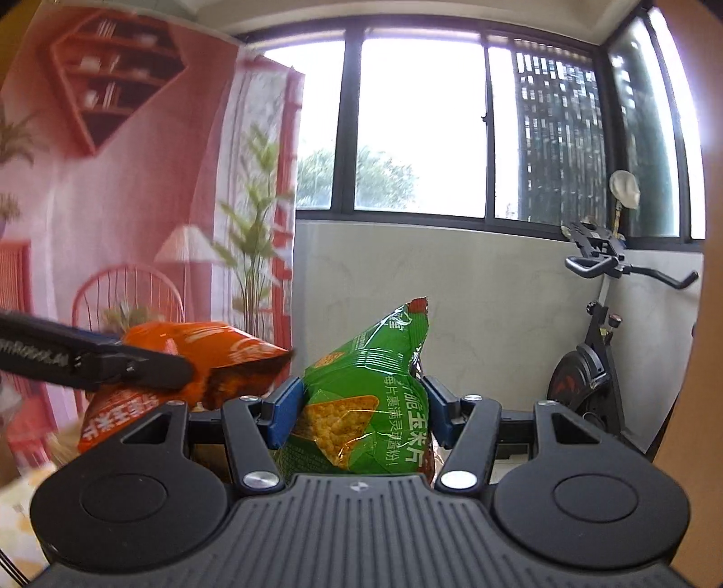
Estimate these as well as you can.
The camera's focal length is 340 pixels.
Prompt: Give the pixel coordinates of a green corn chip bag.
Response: [366, 398]

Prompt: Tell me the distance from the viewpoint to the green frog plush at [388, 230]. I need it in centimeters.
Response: I don't see any green frog plush in this image.

